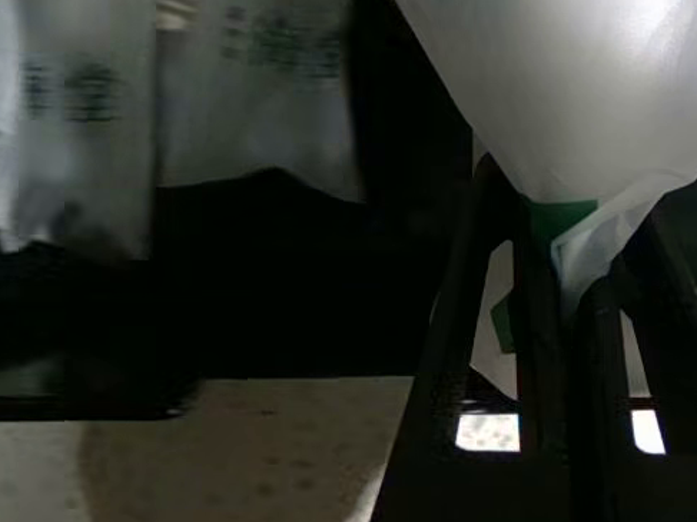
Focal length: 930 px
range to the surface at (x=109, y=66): 162 mm
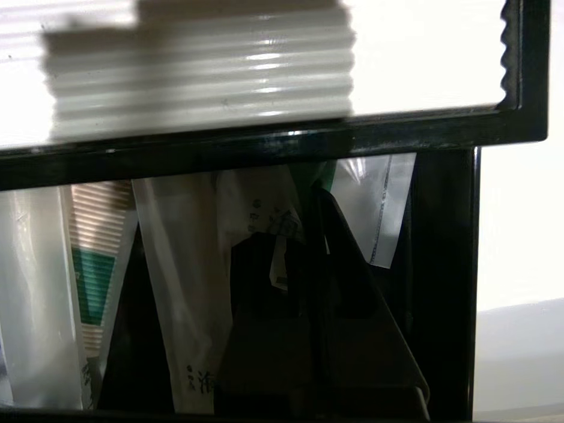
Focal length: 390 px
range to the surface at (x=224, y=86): 86 mm
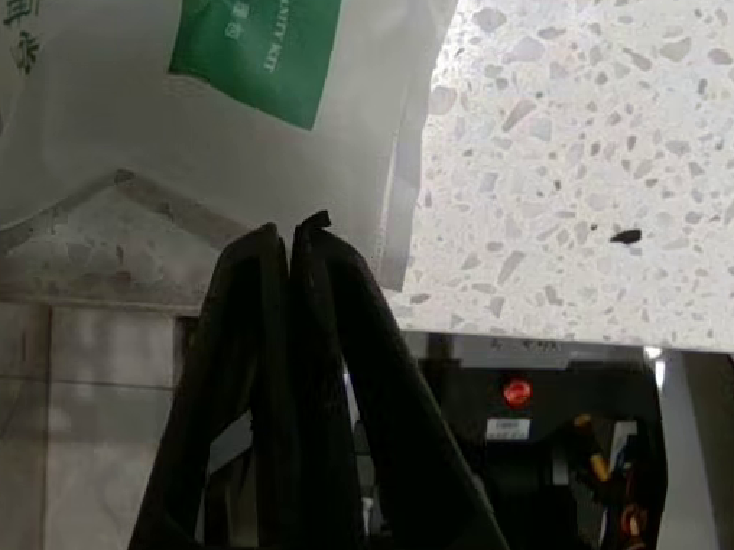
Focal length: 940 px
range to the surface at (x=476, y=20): 194 mm
